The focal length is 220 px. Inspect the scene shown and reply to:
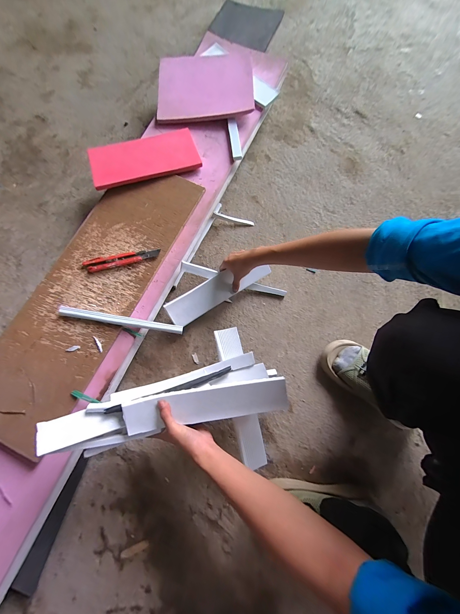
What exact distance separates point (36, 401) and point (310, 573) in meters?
0.533

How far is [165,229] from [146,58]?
0.706 metres

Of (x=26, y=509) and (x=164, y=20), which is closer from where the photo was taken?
(x=26, y=509)

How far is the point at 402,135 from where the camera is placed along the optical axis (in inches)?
27.95

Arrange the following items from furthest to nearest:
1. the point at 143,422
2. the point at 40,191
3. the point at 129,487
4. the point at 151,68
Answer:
the point at 151,68 > the point at 40,191 > the point at 129,487 > the point at 143,422

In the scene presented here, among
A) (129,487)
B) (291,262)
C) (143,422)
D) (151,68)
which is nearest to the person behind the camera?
(143,422)

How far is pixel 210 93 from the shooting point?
60.9cm

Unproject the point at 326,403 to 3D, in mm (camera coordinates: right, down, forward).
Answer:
(227, 226, 524)

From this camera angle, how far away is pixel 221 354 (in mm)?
453

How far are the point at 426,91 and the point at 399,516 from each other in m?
1.262

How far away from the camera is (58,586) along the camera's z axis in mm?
442

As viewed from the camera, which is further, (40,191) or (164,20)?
(164,20)

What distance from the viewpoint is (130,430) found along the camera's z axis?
1.194ft

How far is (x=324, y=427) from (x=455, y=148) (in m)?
0.934

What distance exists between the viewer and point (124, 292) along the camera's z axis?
518 mm

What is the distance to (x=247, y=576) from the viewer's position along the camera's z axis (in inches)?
17.98

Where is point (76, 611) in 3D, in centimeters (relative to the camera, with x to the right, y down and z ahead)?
(-29.6, 58.8, 43.1)

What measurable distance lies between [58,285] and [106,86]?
0.708 metres

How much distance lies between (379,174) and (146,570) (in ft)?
3.718

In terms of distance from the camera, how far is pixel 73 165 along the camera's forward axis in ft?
2.216

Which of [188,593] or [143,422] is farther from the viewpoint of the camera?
[188,593]

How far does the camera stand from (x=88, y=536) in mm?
462

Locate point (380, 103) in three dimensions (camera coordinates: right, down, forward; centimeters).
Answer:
(49.7, -67.1, 73.6)
